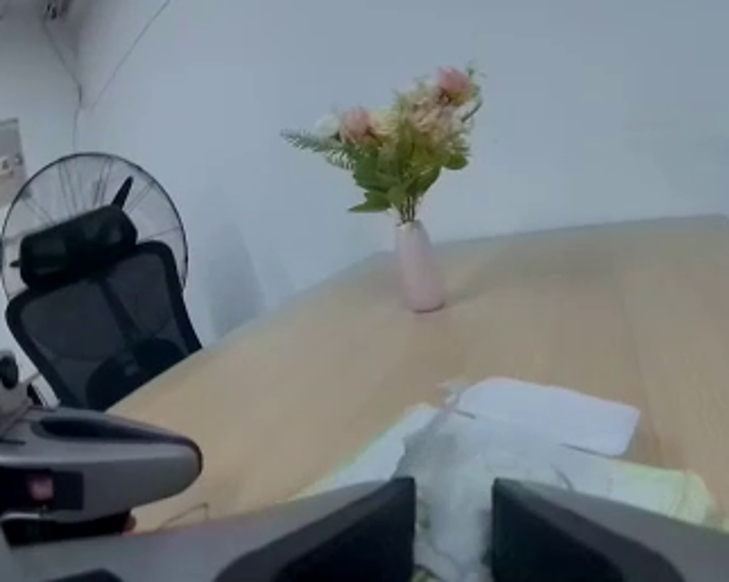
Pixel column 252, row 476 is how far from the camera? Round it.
25 cm

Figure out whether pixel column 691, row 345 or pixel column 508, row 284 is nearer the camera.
pixel column 691, row 345

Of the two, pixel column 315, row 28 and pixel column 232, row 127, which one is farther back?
pixel column 232, row 127

